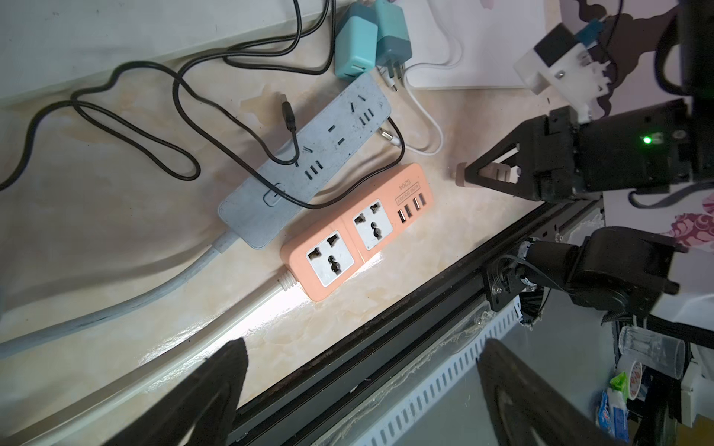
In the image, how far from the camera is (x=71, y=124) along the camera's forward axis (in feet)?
0.516

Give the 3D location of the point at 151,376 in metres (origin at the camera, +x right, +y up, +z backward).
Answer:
(-0.150, -0.108, -0.179)

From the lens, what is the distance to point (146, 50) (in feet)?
0.535

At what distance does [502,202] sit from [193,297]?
1.301ft

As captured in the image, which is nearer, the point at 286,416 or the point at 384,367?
the point at 286,416

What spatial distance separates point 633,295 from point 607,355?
0.477m

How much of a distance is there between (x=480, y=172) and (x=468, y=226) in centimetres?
8.9

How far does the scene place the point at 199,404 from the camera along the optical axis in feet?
0.232

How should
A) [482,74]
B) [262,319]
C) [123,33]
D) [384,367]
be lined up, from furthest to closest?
1. [482,74]
2. [384,367]
3. [262,319]
4. [123,33]

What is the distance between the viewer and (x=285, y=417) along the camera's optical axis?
0.742 feet

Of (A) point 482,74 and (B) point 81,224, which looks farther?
(A) point 482,74

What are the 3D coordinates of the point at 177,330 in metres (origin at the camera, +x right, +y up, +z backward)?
(-0.137, -0.081, -0.187)

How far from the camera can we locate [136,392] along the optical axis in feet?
0.574

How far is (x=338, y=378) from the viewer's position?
0.822ft

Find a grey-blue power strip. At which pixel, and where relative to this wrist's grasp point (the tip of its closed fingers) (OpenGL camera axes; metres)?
[309, 162], offset (-0.041, 0.091, -0.108)

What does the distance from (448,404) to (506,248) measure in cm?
21.6

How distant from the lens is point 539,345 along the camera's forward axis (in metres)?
0.429

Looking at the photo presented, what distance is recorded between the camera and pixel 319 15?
222 millimetres
